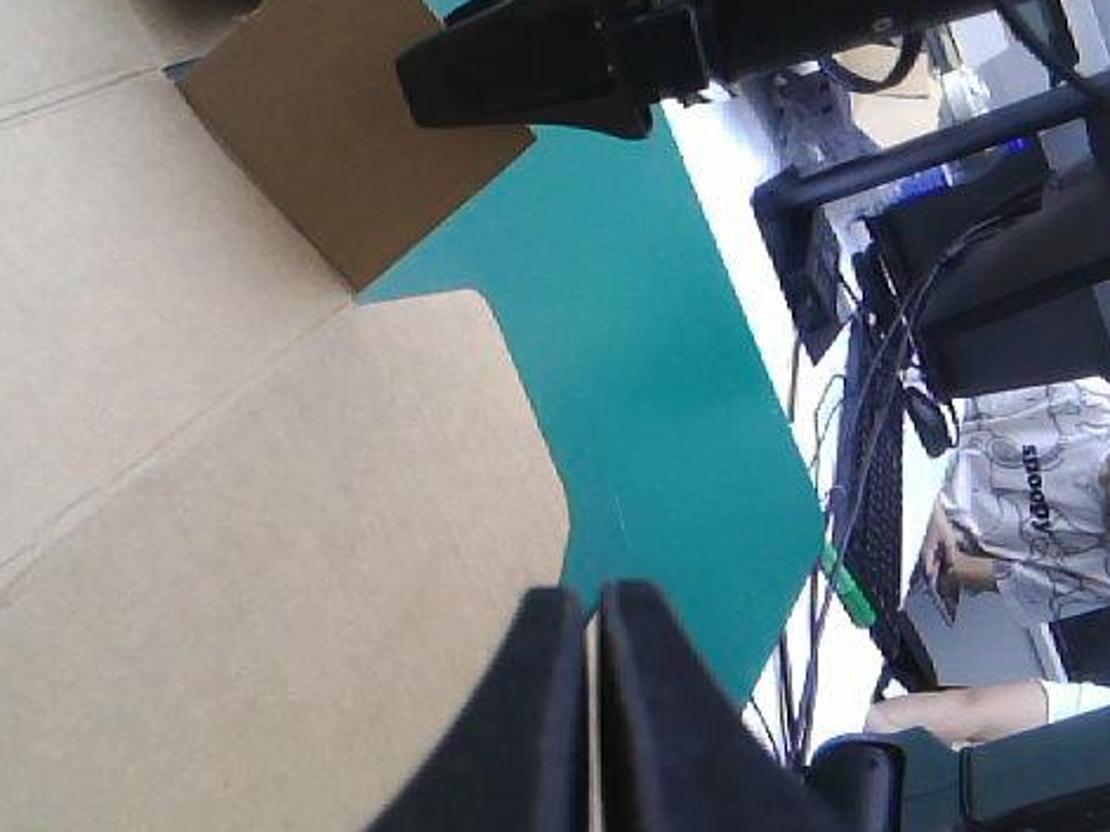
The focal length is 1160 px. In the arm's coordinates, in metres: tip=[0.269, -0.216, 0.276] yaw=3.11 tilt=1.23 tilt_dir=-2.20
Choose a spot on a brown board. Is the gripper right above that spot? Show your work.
Brown board: pixel (121, 444)
Where the gripper would land: left of the image
Error right in the image ≈ 0.080 m
Error up in the image ≈ 0.119 m
Image right, in the arm's axes = (cos(yaw), sin(yaw)) = (cos(3.11), sin(3.11)) = (-1.000, 0.032)
Image up, in the arm's axes = (-sin(yaw), cos(yaw)) = (-0.032, -1.000)
Move = error right · image right + error up · image up = 0.080 · (-1.000, 0.032) + 0.119 · (-0.032, -1.000) = (-0.084, -0.116) m
Target = tip + move = (0.269, -0.216) + (-0.084, -0.116) = (0.185, -0.332) m
Length of the move = √((-0.084)² + (-0.116)²) = 0.143 m
Lined up (within 0.02 m)? 0.143 ≥ 0.02, so no
